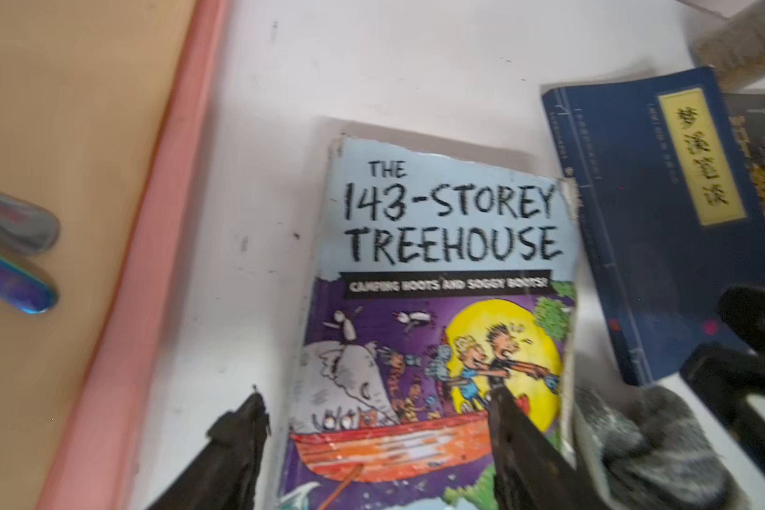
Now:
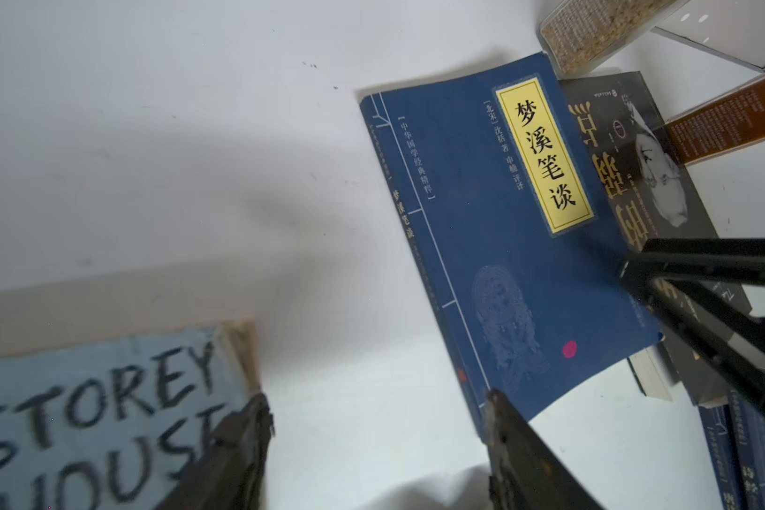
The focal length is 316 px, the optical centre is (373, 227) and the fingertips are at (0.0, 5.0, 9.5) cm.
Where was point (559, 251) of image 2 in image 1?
[709, 242]
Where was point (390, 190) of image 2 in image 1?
[562, 165]
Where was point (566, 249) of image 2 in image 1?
[715, 242]
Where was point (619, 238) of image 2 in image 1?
out of view
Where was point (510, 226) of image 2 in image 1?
[665, 213]
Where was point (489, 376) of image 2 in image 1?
[640, 331]
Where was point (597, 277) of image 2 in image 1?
[742, 272]
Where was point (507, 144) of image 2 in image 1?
[666, 143]
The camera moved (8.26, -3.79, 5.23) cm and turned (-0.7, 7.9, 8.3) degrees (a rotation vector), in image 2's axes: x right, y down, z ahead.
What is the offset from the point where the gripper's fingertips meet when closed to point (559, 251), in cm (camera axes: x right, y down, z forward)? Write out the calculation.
Same point in image 1: (709, 242)
Lens distortion: small
With the camera's turn undone = (709, 242) rotated by (0.7, -7.9, -8.3) degrees = (626, 197)
Parallax in x = 626 - 559 = 67 px
Pixels from centre = 626 - 373 = 253 px
Depth = (focal length · move right - pixels from centre · move ahead) / parallax = (316 · 8.26 - 253 · 5.23) / 67 = (2610.16 - 1323.19) / 67 = 1286.97 / 67 = 19.2 cm
Right of the camera = (x - centre x) · depth / focal length = (559 - 373) · 19.2 / 316 = 11.3 cm
Down from the camera = (y - centre y) · depth / focal length = (251 - 227) · 19.2 / 316 = 1.5 cm
Offset = (right, down, depth) - fingertips = (11.3, 1.5, 19.2) - (0.0, 5.0, 9.5) = (11.3, -3.5, 9.7) cm
Would the fingertips close on that exact spot? no
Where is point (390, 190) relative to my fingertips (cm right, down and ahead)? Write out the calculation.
Same point in image 1: (562, 165)
Lens distortion: small
With the camera's turn undone = (562, 165) rotated by (0.7, -7.9, -8.3) degrees = (497, 143)
Parallax in x = 497 - 390 = 107 px
Pixels from centre = 497 - 373 = 124 px
Depth = (focal length · move right - pixels from centre · move ahead) / parallax = (316 · 8.26 - 124 · 5.23) / 107 = (2610.16 - 648.52) / 107 = 1961.64 / 107 = 18.3 cm
Right of the camera = (x - centre x) · depth / focal length = (390 - 373) · 18.3 / 316 = 1.0 cm
Down from the camera = (y - centre y) · depth / focal length = (190 - 227) · 18.3 / 316 = -2.1 cm
Offset = (right, down, depth) - fingertips = (1.0, -2.1, 18.3) - (0.0, 5.0, 9.5) = (1.0, -7.1, 8.8) cm
Would the fingertips close on that exact spot? no
